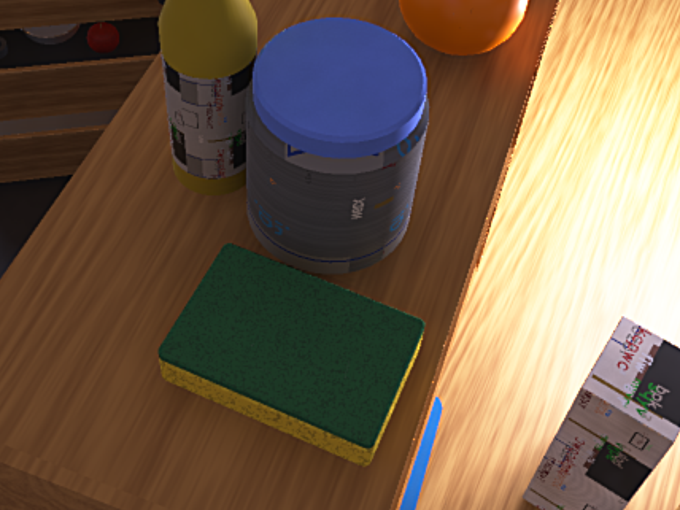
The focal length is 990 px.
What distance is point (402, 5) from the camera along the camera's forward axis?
1.981ft

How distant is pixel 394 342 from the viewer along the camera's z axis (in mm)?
479

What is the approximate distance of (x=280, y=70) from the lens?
18.19 inches

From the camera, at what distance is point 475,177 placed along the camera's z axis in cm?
57.4

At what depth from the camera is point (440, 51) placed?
618mm

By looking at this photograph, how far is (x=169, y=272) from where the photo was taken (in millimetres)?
524

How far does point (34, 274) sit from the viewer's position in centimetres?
51.8

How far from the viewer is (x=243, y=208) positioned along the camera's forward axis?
0.551 m
